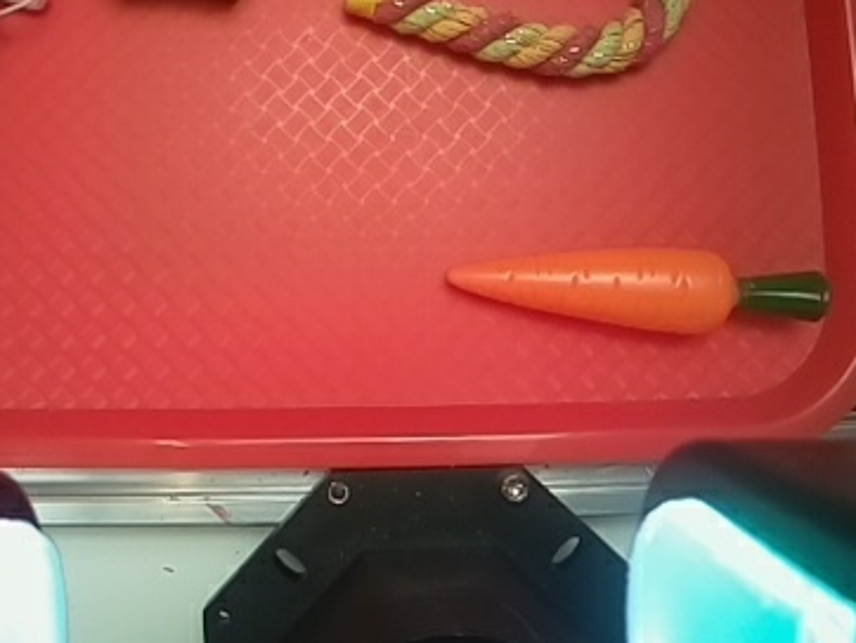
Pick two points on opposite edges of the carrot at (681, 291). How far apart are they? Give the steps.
Actual size ≈ 12.5 cm
Opposite edges: (462, 291), (831, 291)
Apparent size = 831 - 462 = 369 px
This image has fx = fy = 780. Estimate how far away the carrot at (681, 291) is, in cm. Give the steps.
Depth = focal length × actual size / apparent size = 780 × 12.5 / 369 = 26.4 cm
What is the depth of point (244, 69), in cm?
28.3
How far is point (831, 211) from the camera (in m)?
0.28
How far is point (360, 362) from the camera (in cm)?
27.6
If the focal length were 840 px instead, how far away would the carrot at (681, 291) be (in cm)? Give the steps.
Depth = focal length × actual size / apparent size = 840 × 12.5 / 369 = 28.5 cm
